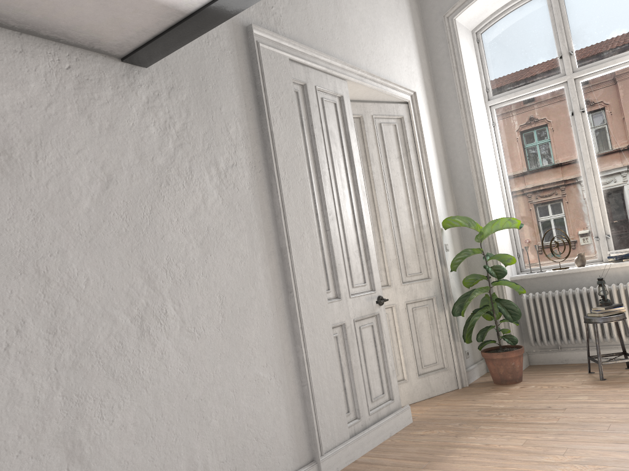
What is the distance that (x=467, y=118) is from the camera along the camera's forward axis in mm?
5746

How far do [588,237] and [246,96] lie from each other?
13.0ft

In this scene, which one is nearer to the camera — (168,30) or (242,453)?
(168,30)

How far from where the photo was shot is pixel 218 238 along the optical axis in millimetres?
3029

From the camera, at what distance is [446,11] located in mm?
5799

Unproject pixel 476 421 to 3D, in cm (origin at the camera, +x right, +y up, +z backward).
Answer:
(121, -135, -407)

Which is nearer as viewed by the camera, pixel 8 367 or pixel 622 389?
pixel 8 367

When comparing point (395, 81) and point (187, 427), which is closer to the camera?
point (187, 427)

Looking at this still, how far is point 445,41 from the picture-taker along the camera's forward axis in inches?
231

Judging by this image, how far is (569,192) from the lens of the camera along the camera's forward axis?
566 cm

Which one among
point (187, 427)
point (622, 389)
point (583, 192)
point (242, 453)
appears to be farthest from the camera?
point (583, 192)

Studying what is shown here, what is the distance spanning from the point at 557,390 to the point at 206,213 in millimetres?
3350

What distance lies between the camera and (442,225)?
5.36 meters

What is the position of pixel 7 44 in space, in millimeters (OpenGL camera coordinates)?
(-1281, 817, -2270)

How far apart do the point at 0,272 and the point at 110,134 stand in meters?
0.84

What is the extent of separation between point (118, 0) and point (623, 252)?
487 centimetres

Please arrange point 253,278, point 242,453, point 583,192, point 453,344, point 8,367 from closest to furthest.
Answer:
point 8,367 < point 242,453 < point 253,278 < point 453,344 < point 583,192

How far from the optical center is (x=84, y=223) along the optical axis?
7.90 ft

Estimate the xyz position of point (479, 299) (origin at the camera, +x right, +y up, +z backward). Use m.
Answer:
(1.74, -0.63, -5.74)

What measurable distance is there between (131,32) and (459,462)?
2.97 meters

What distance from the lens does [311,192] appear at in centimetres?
388

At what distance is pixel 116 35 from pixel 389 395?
10.3 ft

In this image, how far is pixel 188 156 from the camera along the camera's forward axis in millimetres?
2962
